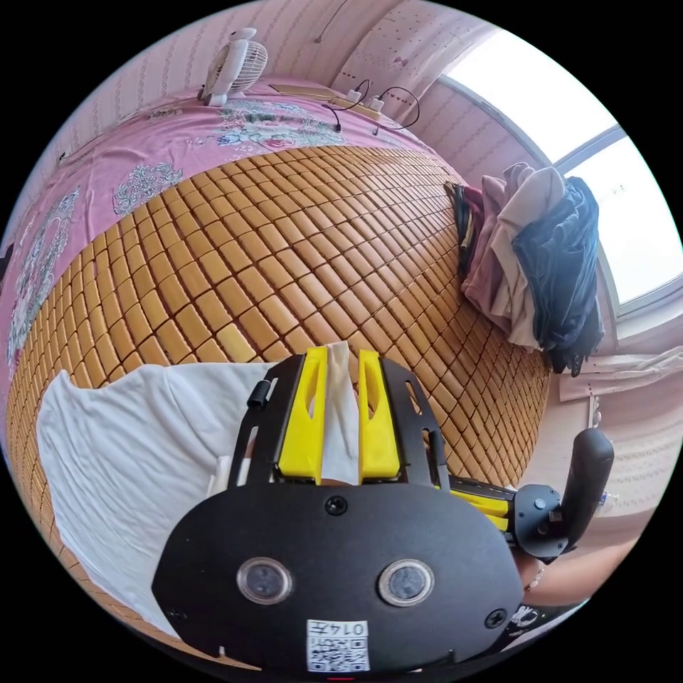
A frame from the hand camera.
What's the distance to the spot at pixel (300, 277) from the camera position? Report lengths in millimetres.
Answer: ~210 mm.
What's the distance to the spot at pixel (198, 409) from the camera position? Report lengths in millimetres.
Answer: ~144 mm.
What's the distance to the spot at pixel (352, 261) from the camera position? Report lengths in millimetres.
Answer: ~239 mm.
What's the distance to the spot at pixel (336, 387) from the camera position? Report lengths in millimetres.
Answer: ~197 mm.
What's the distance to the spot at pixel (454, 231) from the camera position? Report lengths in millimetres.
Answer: ~360 mm.
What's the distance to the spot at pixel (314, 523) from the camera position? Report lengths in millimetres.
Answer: ~41 mm.
